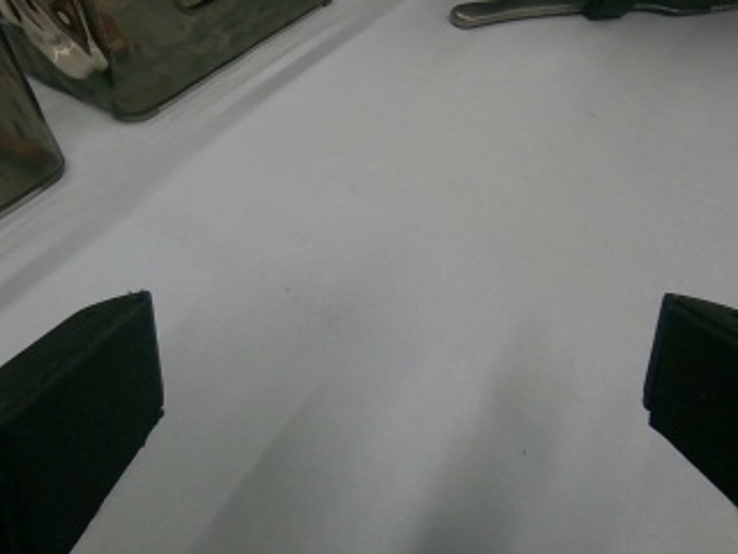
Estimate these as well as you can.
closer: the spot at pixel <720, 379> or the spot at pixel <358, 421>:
The spot at pixel <720, 379>.
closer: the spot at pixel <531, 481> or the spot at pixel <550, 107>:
The spot at pixel <531, 481>.
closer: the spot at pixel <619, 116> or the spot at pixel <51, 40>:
The spot at pixel <51, 40>.
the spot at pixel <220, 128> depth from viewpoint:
7.9 inches.
